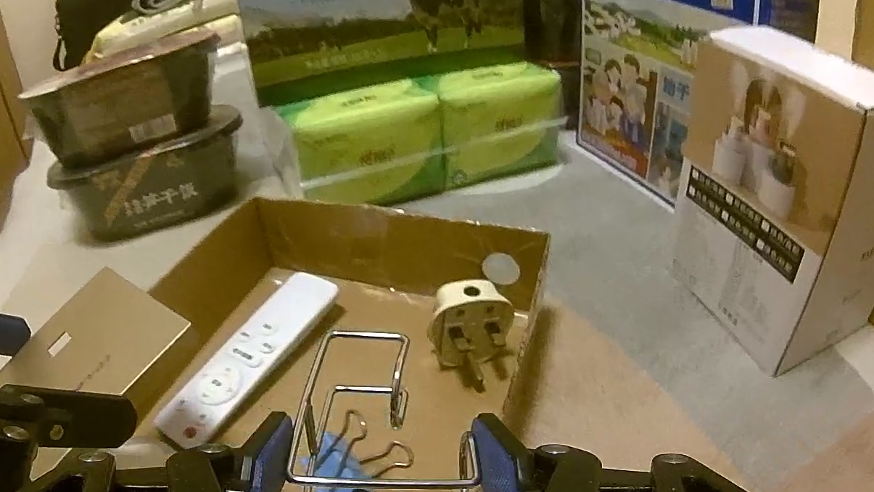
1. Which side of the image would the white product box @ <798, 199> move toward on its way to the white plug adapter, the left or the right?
Left
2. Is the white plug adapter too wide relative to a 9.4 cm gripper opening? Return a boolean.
False
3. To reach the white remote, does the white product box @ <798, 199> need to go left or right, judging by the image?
Left
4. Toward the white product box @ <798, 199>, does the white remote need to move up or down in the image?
Up
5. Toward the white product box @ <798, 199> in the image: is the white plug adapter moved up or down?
Up
